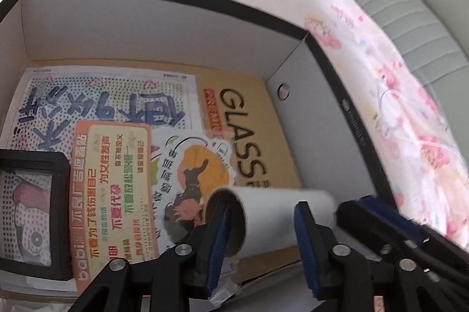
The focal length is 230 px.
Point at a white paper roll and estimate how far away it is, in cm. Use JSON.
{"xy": [262, 213], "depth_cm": 11.3}
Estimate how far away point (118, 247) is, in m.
0.100
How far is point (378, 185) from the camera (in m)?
0.170
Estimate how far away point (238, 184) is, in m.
0.185
